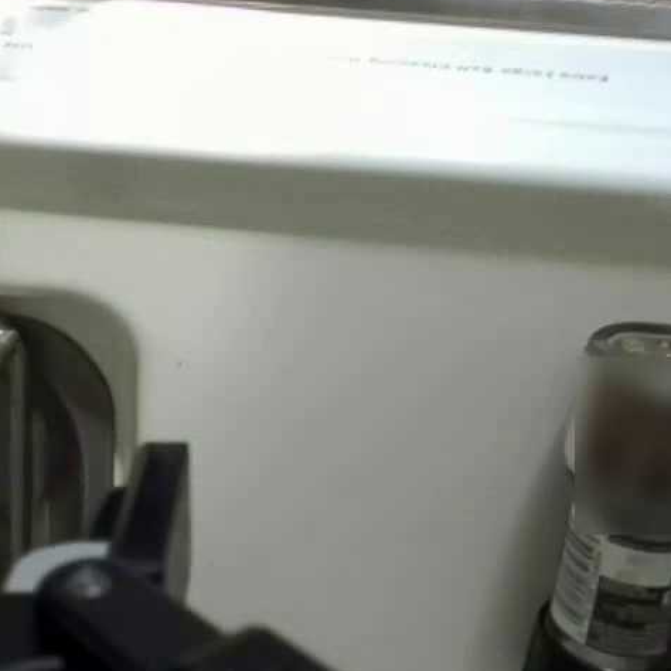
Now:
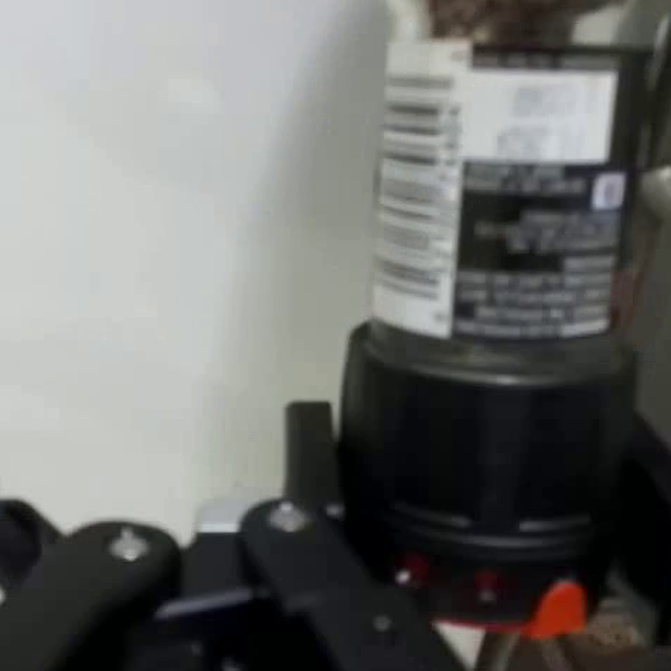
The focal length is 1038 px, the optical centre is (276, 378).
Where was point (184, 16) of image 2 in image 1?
[422, 585]
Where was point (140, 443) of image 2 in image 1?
out of view
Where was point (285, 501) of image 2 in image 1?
on the gripper
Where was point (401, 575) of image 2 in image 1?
moved
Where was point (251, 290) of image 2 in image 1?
out of view
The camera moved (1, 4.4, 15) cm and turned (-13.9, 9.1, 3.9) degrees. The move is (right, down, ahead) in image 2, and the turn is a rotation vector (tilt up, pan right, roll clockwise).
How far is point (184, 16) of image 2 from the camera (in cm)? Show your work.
In image 1: (422, 585)
Lens distortion: small
With the camera's turn undone = (422, 585) rotated by (13.9, -9.1, -3.9) degrees = (259, 325)
Disparity in y = 325 - 16 = 309 px
Pixels from centre = 325 - 378 = -53 px
Depth = (focal length · move down - pixels from centre · move ahead) / disparity = (1038 · 4.4 - (-53) · 15) / 309 = (4567.2 - (-795)) / 309 = 5362.2 / 309 = 17.4 cm
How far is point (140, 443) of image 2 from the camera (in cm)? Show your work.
In image 1: out of view, so can't triangulate
Depth ≈ 22.7 cm
